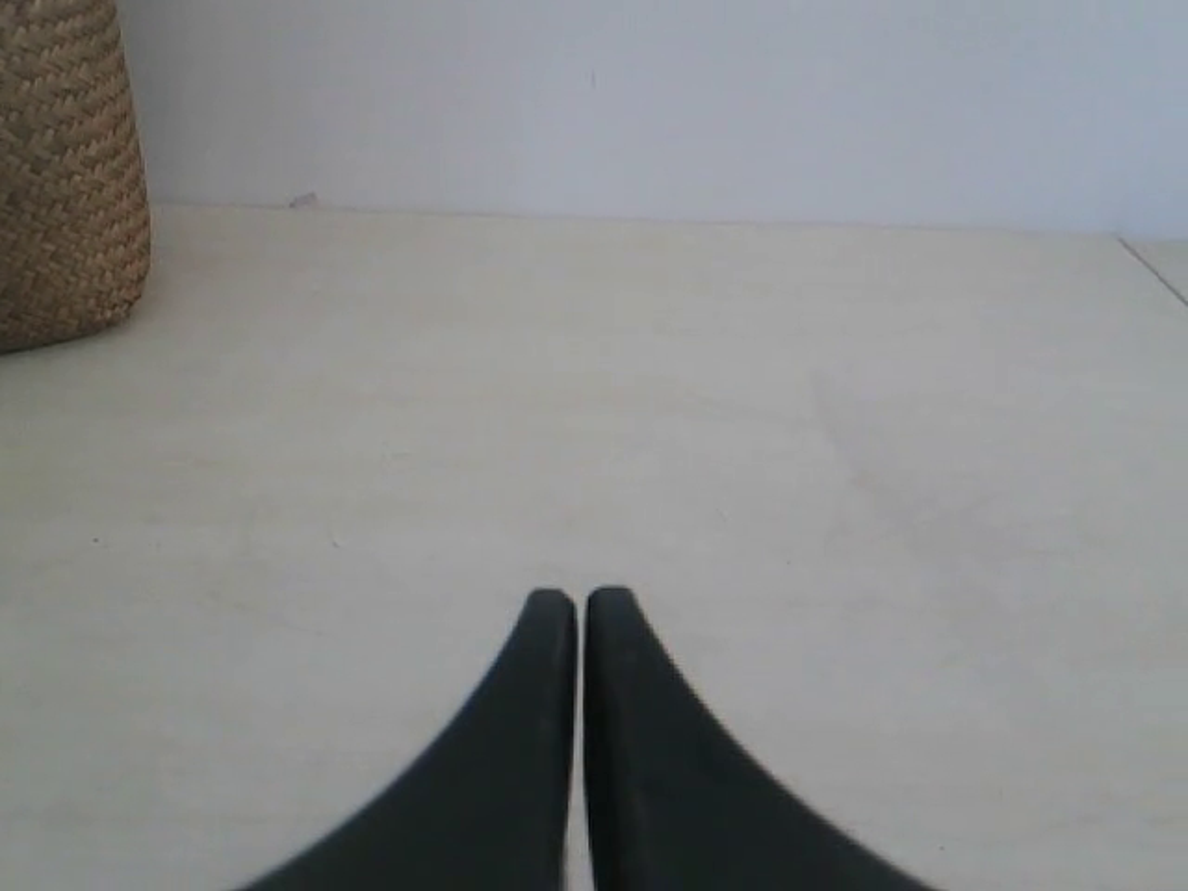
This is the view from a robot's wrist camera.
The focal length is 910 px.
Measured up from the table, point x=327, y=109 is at 7.5 cm.
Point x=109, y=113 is 11.4 cm above the table.
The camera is 26.3 cm above the table.
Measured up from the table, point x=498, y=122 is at 7.0 cm.
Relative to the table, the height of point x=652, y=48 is 12.3 cm.
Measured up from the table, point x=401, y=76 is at 9.9 cm.
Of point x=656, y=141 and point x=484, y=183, point x=656, y=141 is higher.
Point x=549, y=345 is 0.0 cm above the table.
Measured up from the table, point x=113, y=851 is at 0.0 cm.
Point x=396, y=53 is 11.4 cm above the table.
